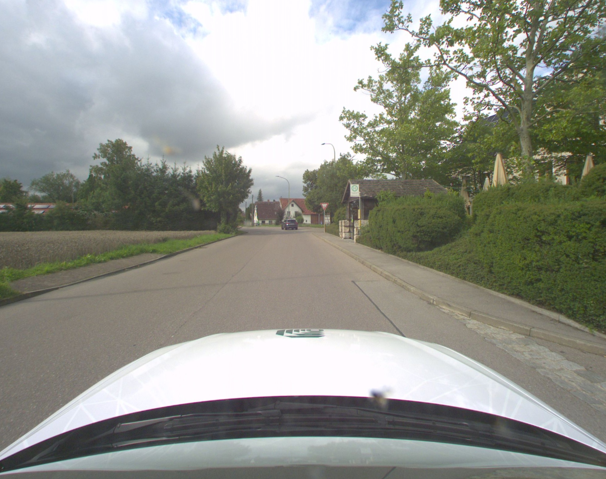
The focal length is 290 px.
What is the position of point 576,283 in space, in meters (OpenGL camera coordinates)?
(3.34, -0.52, -3.70)

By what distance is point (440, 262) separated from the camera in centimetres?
723

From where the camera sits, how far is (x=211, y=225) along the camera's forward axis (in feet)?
115

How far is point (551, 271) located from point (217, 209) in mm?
30836

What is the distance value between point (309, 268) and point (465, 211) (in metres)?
5.04

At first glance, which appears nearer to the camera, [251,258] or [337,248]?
[251,258]

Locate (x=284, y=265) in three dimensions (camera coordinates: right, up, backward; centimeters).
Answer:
(-62, -85, -971)

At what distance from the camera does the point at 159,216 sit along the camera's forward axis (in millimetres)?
33502

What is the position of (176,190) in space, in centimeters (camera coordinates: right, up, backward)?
(-1520, 581, -3410)

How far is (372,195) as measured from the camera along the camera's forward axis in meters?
16.2

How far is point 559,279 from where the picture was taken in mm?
3905

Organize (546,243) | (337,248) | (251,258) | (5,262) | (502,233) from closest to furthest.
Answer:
1. (546,243)
2. (502,233)
3. (5,262)
4. (251,258)
5. (337,248)

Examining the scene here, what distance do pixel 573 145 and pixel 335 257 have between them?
913 cm

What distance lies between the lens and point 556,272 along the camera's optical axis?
13.1ft

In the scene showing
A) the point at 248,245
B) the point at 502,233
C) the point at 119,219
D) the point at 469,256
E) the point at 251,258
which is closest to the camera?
the point at 502,233

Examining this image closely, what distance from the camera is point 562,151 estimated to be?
1148 cm

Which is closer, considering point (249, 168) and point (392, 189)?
point (392, 189)

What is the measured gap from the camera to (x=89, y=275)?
837 centimetres

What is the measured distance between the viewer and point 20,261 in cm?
822

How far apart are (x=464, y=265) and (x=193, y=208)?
105 feet

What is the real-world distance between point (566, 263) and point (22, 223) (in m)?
43.4

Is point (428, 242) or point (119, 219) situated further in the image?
point (119, 219)

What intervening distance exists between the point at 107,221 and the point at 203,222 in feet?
34.8
